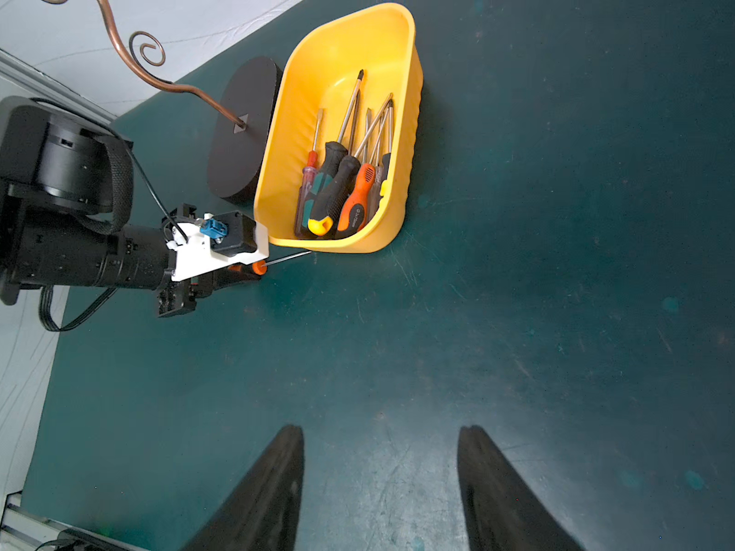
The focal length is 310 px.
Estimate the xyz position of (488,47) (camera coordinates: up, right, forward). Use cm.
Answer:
(23.3, 13.2, 33.6)

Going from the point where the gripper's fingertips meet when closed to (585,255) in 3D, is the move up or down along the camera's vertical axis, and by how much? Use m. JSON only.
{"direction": "up", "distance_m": 0.065}

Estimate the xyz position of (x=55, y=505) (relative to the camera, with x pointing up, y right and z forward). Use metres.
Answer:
(-0.322, -0.468, 0.466)

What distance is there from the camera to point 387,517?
10.67 inches

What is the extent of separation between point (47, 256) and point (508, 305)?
367 millimetres

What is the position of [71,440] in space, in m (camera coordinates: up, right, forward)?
(-0.241, -0.464, 0.486)

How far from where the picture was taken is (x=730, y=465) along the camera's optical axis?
0.20 metres

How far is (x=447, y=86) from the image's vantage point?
347mm

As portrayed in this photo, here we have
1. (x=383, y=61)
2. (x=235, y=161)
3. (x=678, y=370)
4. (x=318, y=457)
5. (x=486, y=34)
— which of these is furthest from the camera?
(x=235, y=161)

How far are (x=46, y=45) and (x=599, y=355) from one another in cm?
94.7

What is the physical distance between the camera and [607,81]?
277mm

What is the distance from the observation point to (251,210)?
440 mm

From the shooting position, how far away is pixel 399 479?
27.4 cm

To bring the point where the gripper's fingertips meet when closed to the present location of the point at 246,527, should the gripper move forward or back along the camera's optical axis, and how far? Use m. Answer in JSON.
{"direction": "back", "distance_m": 0.030}

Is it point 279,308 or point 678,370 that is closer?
point 678,370

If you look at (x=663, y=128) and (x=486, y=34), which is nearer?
(x=663, y=128)

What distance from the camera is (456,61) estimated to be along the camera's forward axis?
349 millimetres

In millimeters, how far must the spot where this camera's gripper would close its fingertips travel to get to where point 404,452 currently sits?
209

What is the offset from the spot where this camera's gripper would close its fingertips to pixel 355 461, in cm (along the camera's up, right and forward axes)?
(-11.4, -1.1, 19.7)

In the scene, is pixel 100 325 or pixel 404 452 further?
pixel 100 325

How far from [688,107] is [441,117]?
20.3 centimetres

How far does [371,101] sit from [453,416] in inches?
13.58

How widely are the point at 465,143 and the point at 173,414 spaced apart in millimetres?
472

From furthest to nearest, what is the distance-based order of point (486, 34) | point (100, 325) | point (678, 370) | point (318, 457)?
1. point (100, 325)
2. point (486, 34)
3. point (318, 457)
4. point (678, 370)

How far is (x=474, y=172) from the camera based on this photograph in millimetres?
309

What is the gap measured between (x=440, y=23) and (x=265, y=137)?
263 millimetres

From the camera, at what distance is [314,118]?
40.7cm
